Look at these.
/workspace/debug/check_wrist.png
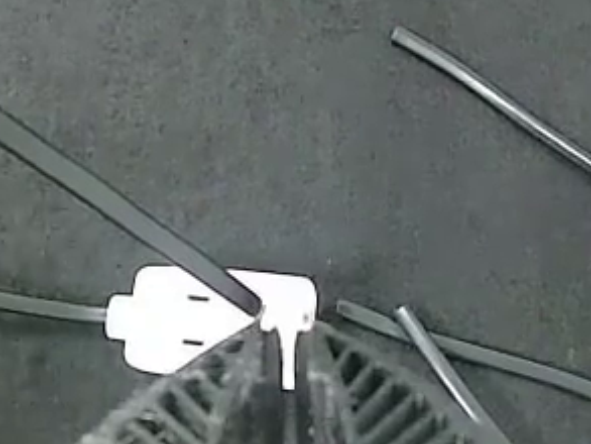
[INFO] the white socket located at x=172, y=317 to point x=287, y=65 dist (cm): 8.5
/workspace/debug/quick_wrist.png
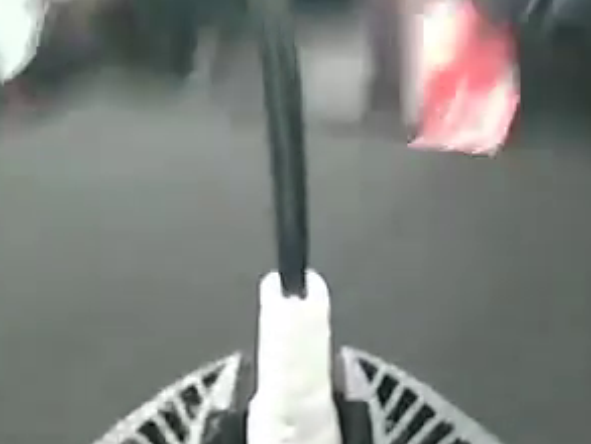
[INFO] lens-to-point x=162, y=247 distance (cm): 43.9
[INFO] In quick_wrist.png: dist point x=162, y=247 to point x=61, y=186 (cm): 12.3
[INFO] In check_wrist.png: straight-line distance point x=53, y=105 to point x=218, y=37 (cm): 5.3
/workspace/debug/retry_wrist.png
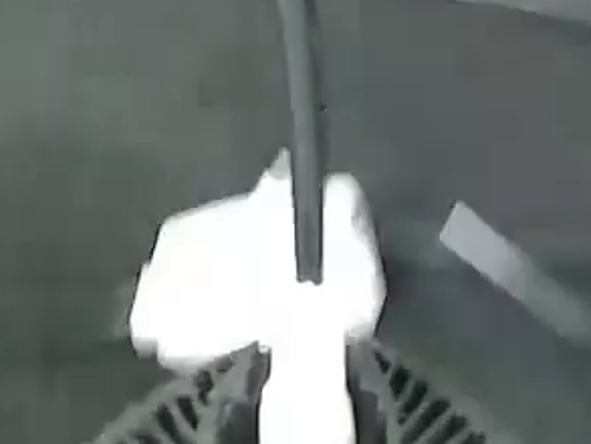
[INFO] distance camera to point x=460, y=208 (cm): 21.5
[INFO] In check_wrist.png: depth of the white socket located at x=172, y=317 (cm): 24.6
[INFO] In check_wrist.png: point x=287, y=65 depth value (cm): 27.8
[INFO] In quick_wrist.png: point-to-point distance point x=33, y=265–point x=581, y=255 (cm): 25.3
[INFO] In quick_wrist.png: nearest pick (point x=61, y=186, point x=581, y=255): point x=581, y=255
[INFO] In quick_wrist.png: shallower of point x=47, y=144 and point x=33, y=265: point x=33, y=265
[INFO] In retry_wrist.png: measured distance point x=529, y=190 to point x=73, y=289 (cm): 11.4
